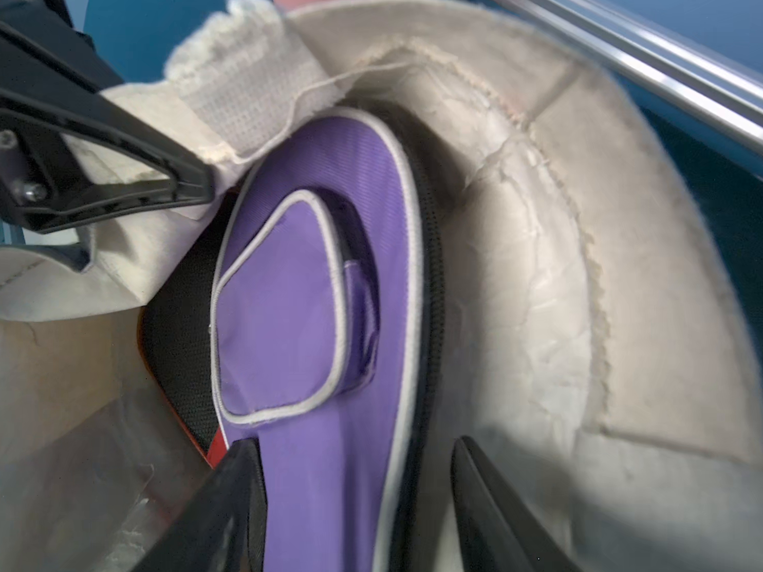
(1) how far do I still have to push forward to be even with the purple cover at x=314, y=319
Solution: 0.049 m
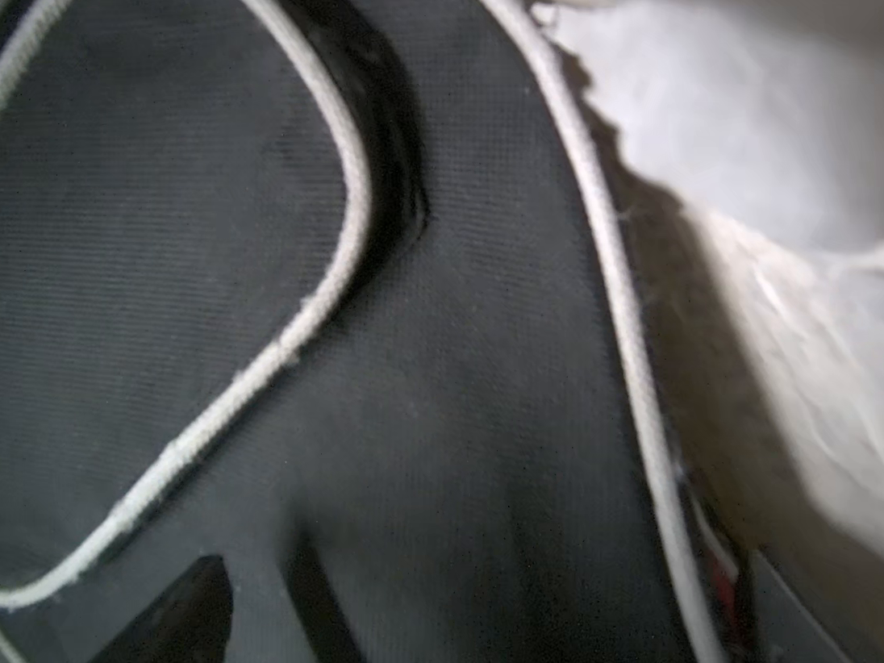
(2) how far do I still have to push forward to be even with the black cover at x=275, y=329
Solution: 0.024 m
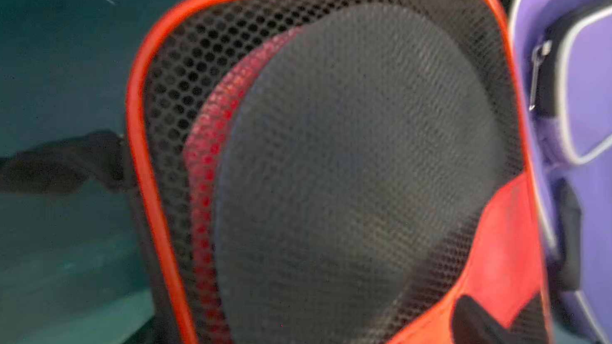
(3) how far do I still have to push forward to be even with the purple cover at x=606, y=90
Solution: 0.109 m
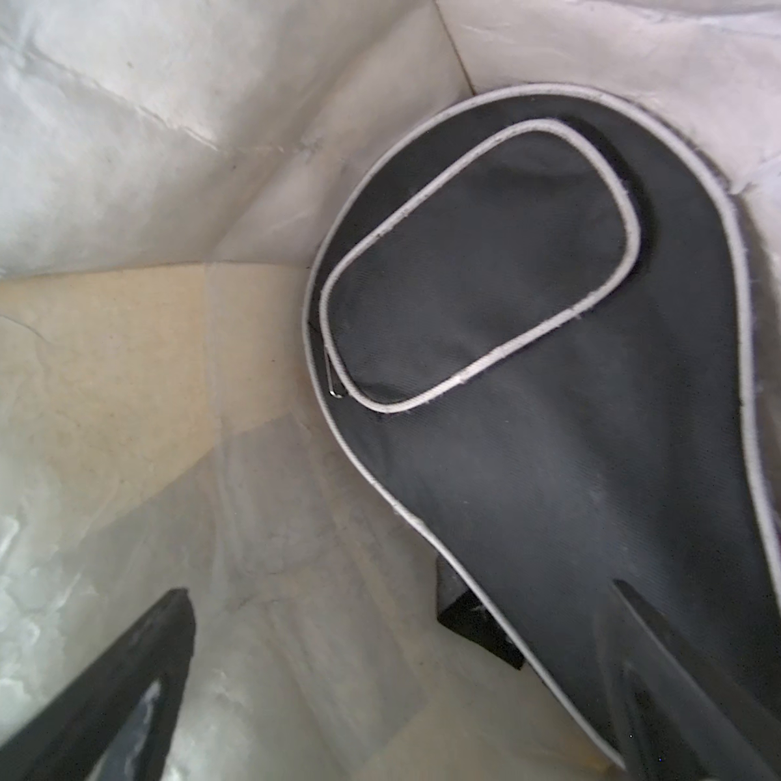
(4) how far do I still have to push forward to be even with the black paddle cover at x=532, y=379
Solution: 0.109 m
